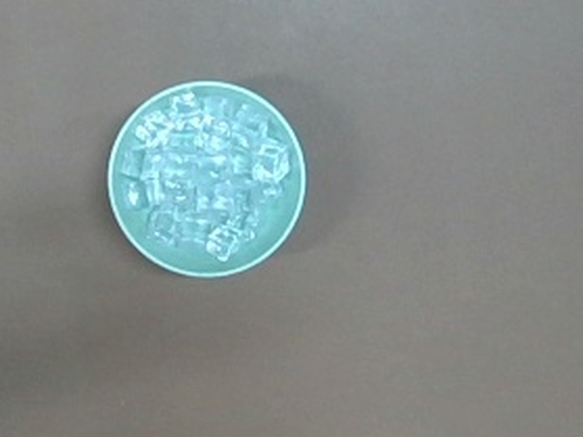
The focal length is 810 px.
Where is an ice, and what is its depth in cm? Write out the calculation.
Position in the image: (207, 180)
Edges: (177, 248), (227, 97)
Size in the image = sqrt((227 - 177)^2 + (248 - 97)^2) = 159 px
Physical size ≈ 11.2 cm
Distance from the camera = focal length * physical size / size in the image = 810 * 11.2 / 159 = 57.1 cm
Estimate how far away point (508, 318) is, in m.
0.626
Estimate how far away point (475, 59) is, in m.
0.591
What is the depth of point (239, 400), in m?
0.634
